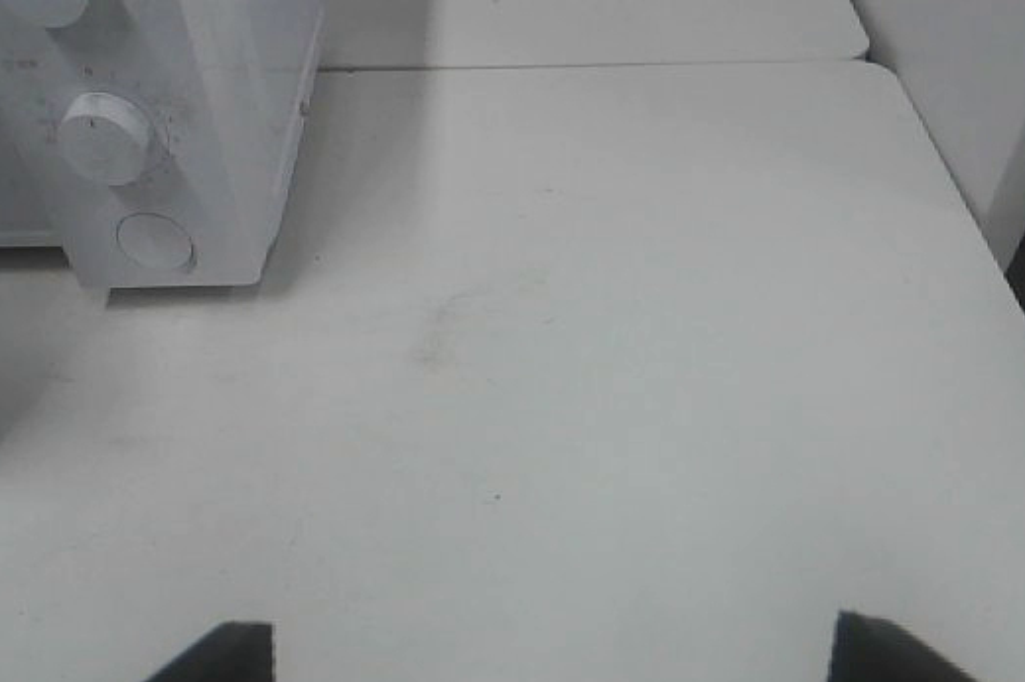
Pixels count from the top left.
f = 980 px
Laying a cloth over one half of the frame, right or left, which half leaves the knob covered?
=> left
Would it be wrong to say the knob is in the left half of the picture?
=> no
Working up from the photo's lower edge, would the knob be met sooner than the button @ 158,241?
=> no
